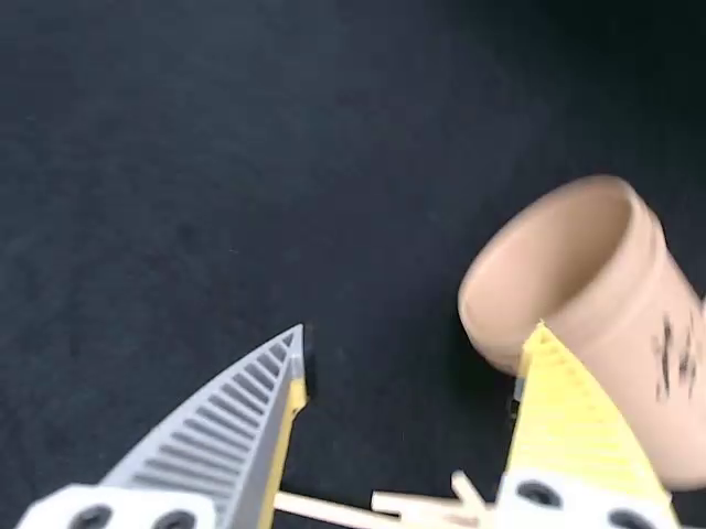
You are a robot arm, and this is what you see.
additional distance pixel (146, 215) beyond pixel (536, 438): 10.5 cm.
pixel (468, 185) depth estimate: 21.6 cm.
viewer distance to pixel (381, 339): 20.8 cm.
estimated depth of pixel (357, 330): 20.6 cm.
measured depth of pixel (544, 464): 8.3 cm.
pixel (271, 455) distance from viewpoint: 9.6 cm.
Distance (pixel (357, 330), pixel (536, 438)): 12.0 cm.
